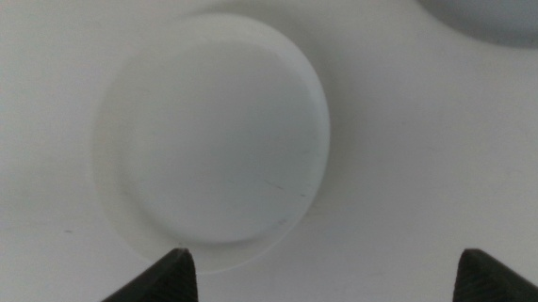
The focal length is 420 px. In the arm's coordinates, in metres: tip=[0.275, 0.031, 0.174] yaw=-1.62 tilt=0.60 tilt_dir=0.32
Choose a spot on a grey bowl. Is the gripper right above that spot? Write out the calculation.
Grey bowl: at (513, 19)
Where the gripper would land: (373, 270)
Gap right in the picture: about 0.096 m
Gap up in the picture: about 0.160 m
Picture right, in the arm's axes = (cos(yaw), sin(yaw)) = (cos(-1.62), sin(-1.62)) = (-0.049, -0.999)
Picture up, in the arm's axes = (-sin(yaw), cos(yaw)) = (0.999, -0.049)
Move = gap right * picture right + gap up * picture up = 0.096 * (-0.049, -0.999) + 0.160 * (0.999, -0.049) = (0.155, -0.104) m
New position = tip + move = (0.275, 0.031) + (0.155, -0.104) = (0.430, -0.073) m
Distance to move = sqrt(0.155^2 + (-0.104)^2) = 0.187 m
Lined up (within 0.02 m)? 0.187 >= 0.02, so no
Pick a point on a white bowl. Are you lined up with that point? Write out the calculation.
White bowl: at (212, 141)
Where the gripper would land: (373, 270)
Gap right in the picture: about -0.115 m
Gap up in the picture: about 0.093 m
Picture right, in the arm's axes = (cos(yaw), sin(yaw)) = (cos(-1.62), sin(-1.62)) = (-0.049, -0.999)
Picture up, in the arm's axes = (-sin(yaw), cos(yaw)) = (0.999, -0.049)
Move = gap right * picture right + gap up * picture up = -0.115 * (-0.049, -0.999) + 0.093 * (0.999, -0.049) = (0.099, 0.110) m
New position = tip + move = (0.275, 0.031) + (0.099, 0.110) = (0.374, 0.141) m
Distance to move = sqrt(0.099^2 + 0.110^2) = 0.148 m
Lined up (within 0.02 m)? 0.148 >= 0.02, so no
